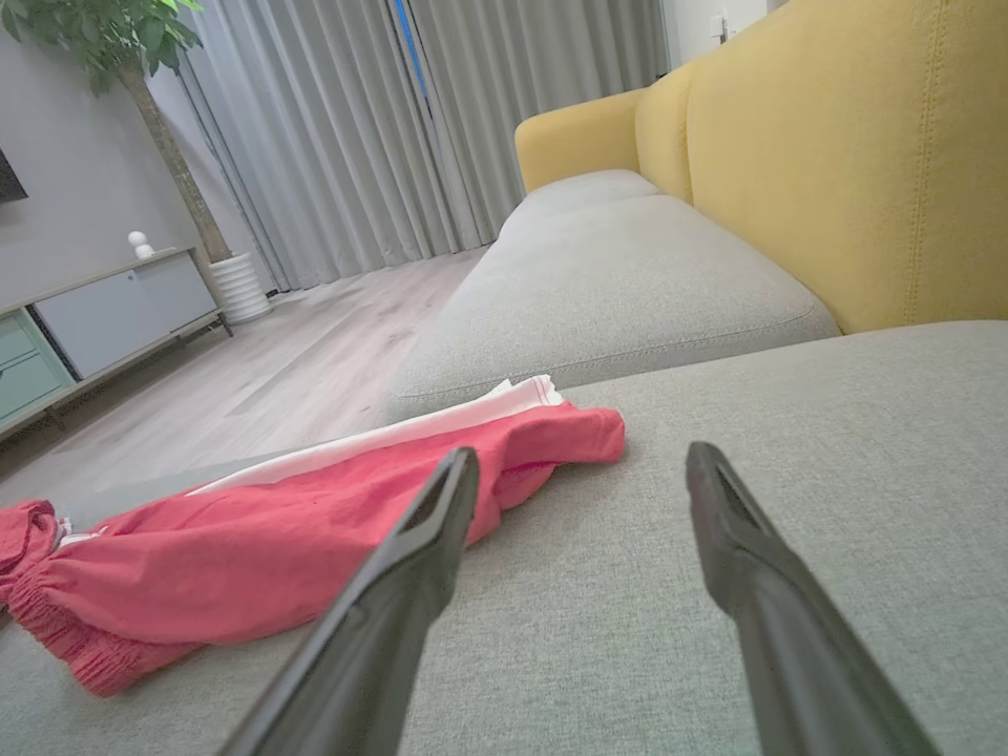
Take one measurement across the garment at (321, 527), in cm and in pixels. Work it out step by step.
True span ≈ 29.3 cm
Opposite edges: (33, 635), (619, 417)
Apparent span = √((619 - 33)² + (635 - 417)²) = 625 px
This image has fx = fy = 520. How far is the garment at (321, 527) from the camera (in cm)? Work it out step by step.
Depth = focal length × true span / apparent span = 520 × 29.3 / 625 = 24.4 cm
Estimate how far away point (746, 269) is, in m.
0.691
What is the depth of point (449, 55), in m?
3.031
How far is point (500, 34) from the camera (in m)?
2.979
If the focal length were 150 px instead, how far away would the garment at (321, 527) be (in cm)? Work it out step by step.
Depth = focal length × true span / apparent span = 150 × 29.3 / 625 = 7.0 cm
